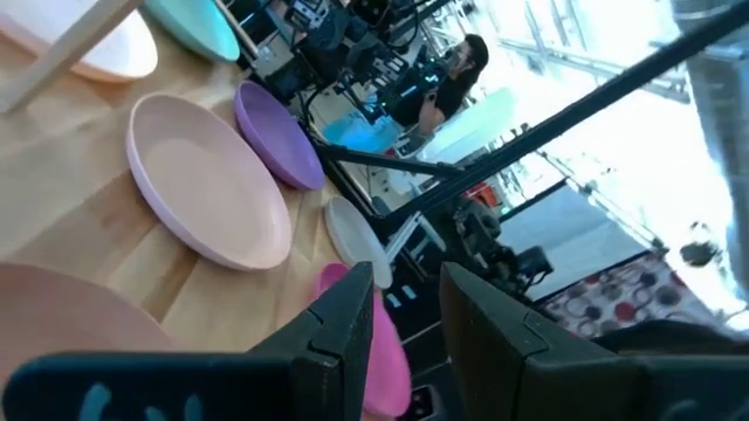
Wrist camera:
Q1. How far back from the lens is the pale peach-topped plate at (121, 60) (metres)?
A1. around 0.360 m

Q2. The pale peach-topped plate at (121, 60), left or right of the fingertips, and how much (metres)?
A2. left 0.257 m

